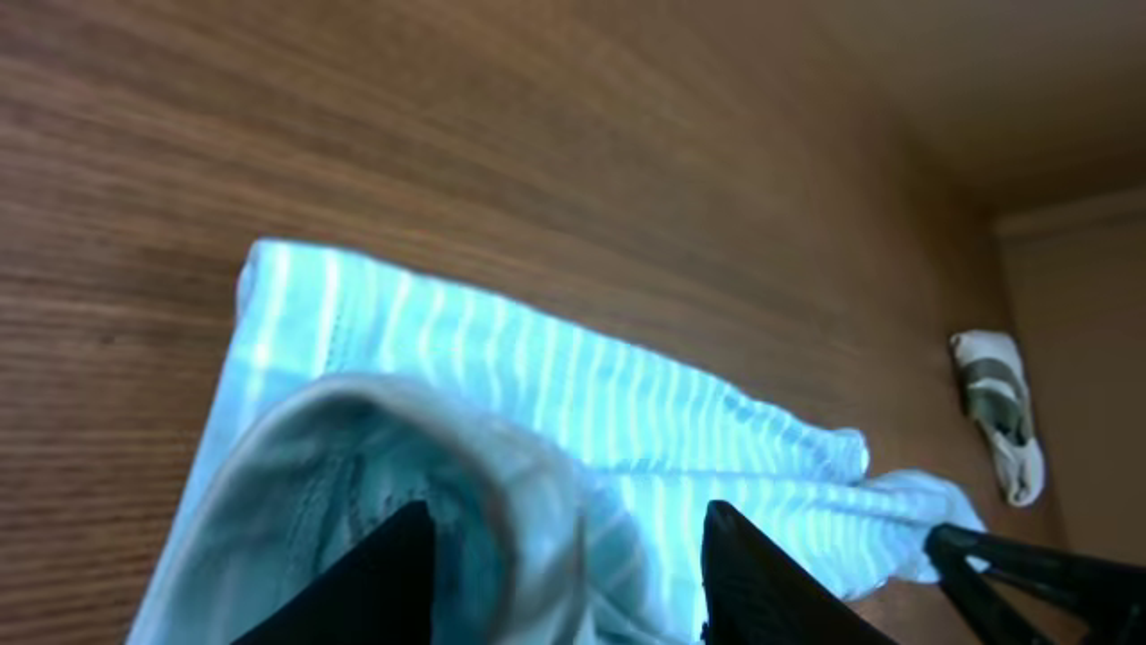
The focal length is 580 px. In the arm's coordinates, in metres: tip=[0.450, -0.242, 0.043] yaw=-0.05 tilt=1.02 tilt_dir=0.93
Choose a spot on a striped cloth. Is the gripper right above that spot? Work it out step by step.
Striped cloth: pixel (683, 445)
Spot straight below the gripper: (479, 527)
Gap right in the picture: about 0.099 m
Gap up in the picture: about 0.027 m
Picture right, in the arm's axes = (cos(yaw), sin(yaw)) = (cos(-0.05), sin(-0.05)) = (0.999, -0.050)
Picture up, in the arm's axes = (-sin(yaw), cos(yaw)) = (0.050, 0.999)
Move = gap right * picture right + gap up * picture up = 0.099 * (0.999, -0.050) + 0.027 * (0.050, 0.999) = (0.100, 0.022) m
New position = tip + move = (0.450, -0.242) + (0.100, 0.022) = (0.550, -0.220) m
Distance to move = sqrt(0.100^2 + 0.022^2) = 0.102 m
Lined up (within 0.02 m)? 0.102 >= 0.02, so no
